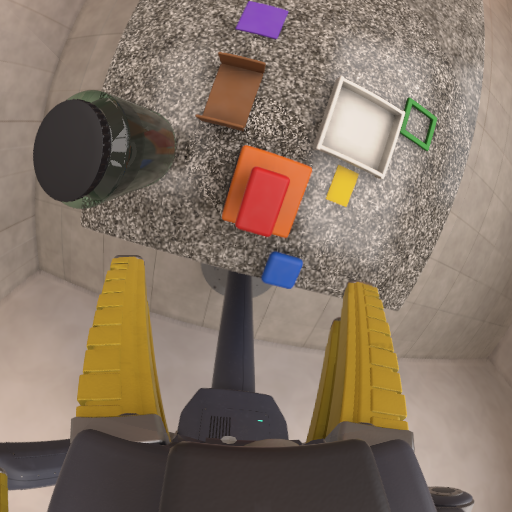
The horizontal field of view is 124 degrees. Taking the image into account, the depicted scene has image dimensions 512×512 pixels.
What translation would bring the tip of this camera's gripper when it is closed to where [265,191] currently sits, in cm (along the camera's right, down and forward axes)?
(2.1, -12.0, 18.9)

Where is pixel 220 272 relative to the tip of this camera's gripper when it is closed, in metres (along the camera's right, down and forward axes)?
(-0.219, 0.078, 1.342)

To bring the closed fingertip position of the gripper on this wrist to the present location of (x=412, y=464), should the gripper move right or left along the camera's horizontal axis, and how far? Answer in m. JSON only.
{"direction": "right", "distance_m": 0.047}

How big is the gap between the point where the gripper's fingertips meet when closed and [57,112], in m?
0.356

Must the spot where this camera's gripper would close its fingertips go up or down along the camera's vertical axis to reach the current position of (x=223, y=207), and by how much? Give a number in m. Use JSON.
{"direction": "up", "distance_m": 0.132}

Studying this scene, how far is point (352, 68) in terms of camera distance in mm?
403

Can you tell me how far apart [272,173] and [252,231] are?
9.3cm

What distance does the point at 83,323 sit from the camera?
1.369 metres

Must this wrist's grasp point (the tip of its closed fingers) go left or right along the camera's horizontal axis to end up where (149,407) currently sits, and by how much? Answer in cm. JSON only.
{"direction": "left", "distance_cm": 2.2}

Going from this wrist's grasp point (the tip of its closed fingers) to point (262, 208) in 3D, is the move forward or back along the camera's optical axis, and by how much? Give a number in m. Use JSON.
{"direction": "forward", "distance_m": 0.199}

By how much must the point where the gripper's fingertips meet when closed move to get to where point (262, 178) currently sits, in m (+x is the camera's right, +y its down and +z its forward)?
(0.016, -0.138, 0.181)

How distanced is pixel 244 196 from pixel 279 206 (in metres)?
0.054

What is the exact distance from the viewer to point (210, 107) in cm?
44.0

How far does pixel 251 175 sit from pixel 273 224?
3.19 inches

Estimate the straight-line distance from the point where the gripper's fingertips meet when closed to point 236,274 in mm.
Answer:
1180

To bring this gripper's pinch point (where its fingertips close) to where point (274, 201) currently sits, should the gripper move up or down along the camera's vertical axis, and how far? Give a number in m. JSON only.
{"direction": "up", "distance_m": 0.107}

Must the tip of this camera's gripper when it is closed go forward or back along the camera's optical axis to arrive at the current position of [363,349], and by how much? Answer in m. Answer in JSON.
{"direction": "back", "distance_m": 0.063}

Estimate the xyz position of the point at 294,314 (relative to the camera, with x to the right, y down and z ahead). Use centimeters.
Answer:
(30.6, 46.4, 181.6)

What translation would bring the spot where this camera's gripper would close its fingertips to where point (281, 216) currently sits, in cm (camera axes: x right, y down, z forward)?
(6.0, -10.9, 34.1)

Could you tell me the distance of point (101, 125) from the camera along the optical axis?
0.732 feet
